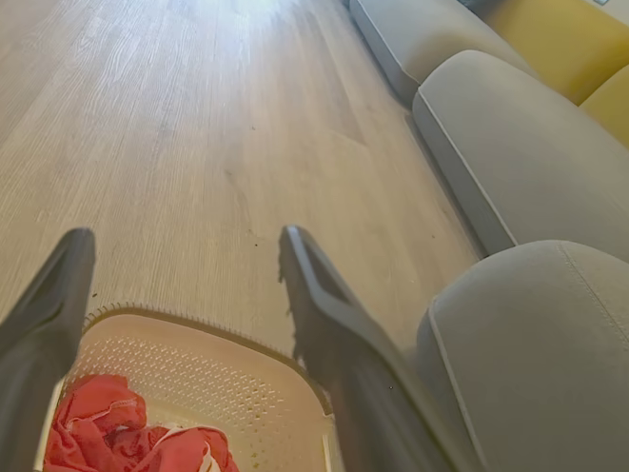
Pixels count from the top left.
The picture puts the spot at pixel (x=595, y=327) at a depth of 66.0 centimeters.
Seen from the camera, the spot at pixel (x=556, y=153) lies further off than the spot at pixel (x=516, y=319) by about 62.5 centimeters.
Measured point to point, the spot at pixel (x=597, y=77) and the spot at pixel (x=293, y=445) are 217.3 centimeters apart.
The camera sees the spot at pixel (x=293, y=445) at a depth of 55.7 centimeters.
